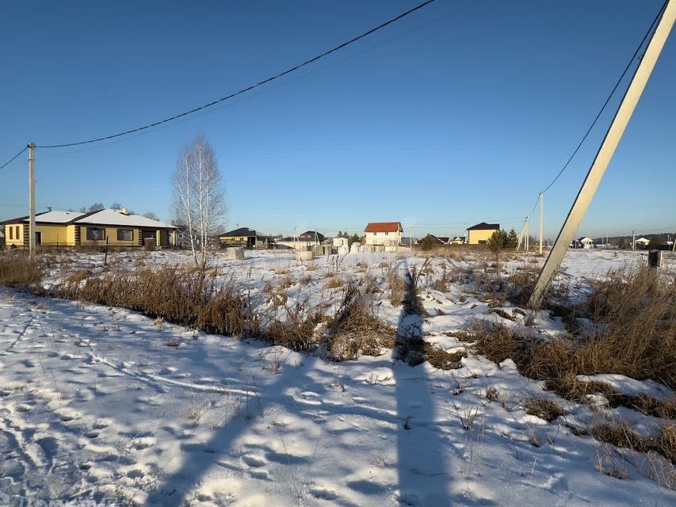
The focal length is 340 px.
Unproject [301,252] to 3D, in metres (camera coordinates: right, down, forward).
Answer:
(-2.02, -0.05, 18.53)

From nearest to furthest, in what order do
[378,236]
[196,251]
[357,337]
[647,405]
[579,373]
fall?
[647,405]
[579,373]
[357,337]
[196,251]
[378,236]

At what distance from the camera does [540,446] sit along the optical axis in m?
2.69

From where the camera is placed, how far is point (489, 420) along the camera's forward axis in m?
3.05

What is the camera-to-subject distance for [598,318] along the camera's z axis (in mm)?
4798

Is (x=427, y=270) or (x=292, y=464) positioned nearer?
(x=292, y=464)

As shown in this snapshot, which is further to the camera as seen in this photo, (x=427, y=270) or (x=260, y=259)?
(x=260, y=259)

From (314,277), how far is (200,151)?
18.0 metres

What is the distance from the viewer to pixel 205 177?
75.3 feet

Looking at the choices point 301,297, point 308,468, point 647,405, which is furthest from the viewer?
point 301,297

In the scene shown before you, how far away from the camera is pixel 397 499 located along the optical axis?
206 centimetres

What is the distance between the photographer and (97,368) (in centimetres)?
388

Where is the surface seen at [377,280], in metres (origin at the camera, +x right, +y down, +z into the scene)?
(0.96, 0.67, 8.20)

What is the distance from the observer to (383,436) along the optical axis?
8.95ft

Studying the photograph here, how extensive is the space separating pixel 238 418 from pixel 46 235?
43.3 m

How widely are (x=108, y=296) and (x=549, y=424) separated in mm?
8651

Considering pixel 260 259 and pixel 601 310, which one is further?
pixel 260 259

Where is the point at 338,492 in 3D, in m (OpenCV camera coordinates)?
(0.00, 1.49, 2.10)

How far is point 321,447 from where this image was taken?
2.56 metres

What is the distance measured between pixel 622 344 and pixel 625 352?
0.31 ft

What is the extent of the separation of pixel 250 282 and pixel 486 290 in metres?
5.81

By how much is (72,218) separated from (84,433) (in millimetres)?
44274

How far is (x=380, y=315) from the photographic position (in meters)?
5.77
